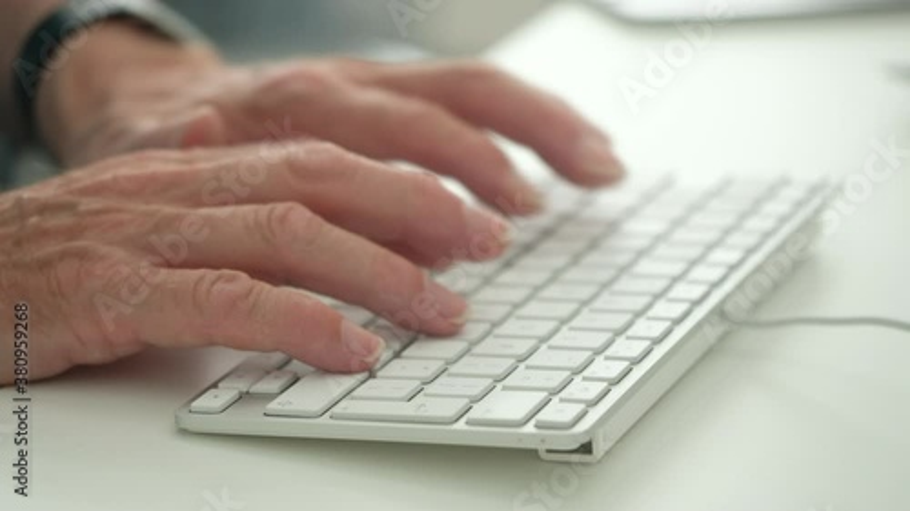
**Question:** Which one is more distant from the lens: the computer keyboard seen at column 548, row 326 or the spot at pixel column 44, row 57?
**Answer:** The spot at pixel column 44, row 57.

**Question:** What's the depth of the spot at pixel column 24, row 350 in this frame?
**Answer:** 31.7 inches.

**Question:** depth from camera for the white keycap seen at column 403, row 410
**Answer:** 29.3 inches.

